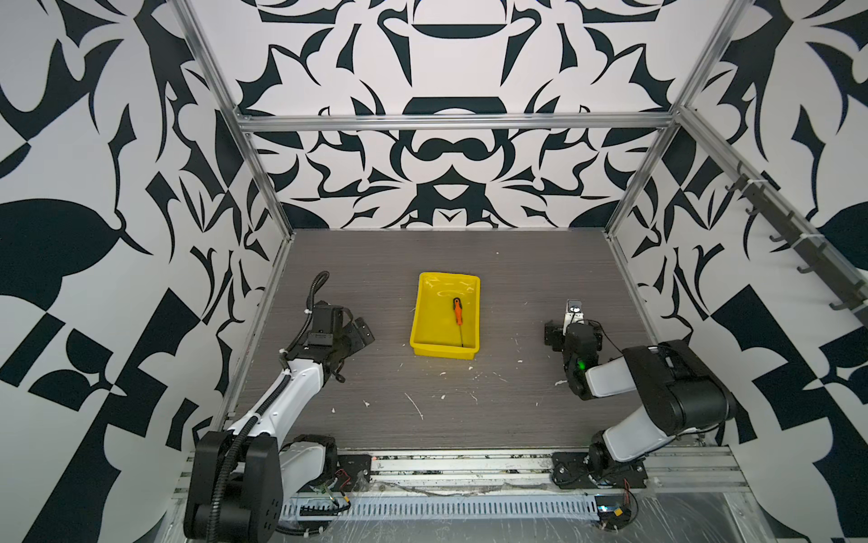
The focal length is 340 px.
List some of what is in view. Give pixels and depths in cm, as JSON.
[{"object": "orange and black screwdriver", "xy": [457, 304], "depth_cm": 100.9}, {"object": "aluminium base rail", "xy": [681, 469], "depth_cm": 76.6}, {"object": "aluminium right corner post", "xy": [659, 145], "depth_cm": 99.6}, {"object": "aluminium corner frame post", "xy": [263, 182], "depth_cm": 109.4}, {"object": "yellow plastic bin", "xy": [435, 333], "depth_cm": 98.9}]
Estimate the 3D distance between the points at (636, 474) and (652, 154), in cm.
85.7
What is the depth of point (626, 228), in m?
1.238
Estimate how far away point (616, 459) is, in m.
0.633
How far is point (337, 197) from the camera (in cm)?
118.2
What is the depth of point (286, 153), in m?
1.040
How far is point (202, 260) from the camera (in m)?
0.839
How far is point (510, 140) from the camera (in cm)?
102.3
